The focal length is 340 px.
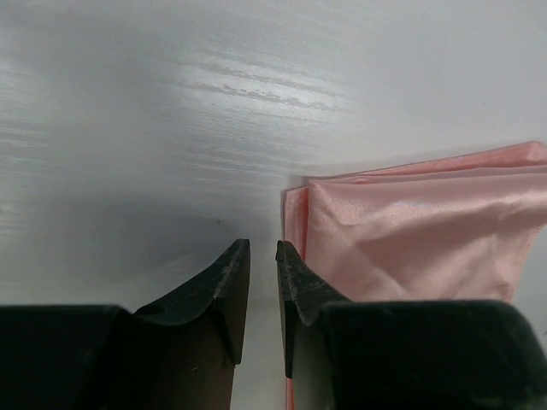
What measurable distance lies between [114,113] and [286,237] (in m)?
0.097

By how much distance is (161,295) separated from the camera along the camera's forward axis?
0.153 metres

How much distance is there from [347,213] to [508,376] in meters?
0.149

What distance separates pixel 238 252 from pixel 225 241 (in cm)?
3.7

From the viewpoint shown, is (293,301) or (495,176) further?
(495,176)

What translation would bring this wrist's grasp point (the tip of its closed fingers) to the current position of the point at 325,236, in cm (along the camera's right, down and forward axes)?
(3.2, -0.2, 2.9)

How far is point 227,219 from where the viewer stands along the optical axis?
155mm

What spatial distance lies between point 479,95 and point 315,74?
123mm

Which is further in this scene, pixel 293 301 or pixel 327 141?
pixel 327 141

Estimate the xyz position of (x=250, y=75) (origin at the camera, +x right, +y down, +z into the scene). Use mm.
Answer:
(-10, -55, 136)

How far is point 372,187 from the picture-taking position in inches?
7.16

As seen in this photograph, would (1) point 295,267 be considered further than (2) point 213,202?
No

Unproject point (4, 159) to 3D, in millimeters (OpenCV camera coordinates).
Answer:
(-89, -17, 108)

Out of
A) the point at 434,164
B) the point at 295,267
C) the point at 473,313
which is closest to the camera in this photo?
the point at 473,313

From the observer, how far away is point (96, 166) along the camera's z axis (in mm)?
121

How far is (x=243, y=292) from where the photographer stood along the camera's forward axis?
118 mm

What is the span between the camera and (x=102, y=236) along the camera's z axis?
0.131 m

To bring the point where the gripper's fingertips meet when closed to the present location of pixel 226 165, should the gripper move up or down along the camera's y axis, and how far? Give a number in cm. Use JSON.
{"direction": "up", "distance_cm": 3.6}

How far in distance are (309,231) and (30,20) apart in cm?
13.7

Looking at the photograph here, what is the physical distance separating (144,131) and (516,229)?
26.8 centimetres

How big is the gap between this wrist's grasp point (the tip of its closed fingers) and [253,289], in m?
0.038

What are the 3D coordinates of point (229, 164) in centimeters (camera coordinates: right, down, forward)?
(-2.0, -2.0, 14.6)

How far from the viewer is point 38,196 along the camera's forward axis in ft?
0.381

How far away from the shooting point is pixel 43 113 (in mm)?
109

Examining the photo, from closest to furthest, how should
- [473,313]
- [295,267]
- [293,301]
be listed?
[473,313] → [293,301] → [295,267]

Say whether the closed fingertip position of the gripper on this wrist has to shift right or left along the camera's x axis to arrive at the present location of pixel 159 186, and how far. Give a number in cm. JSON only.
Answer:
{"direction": "left", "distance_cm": 4.1}

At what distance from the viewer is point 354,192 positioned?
0.177m
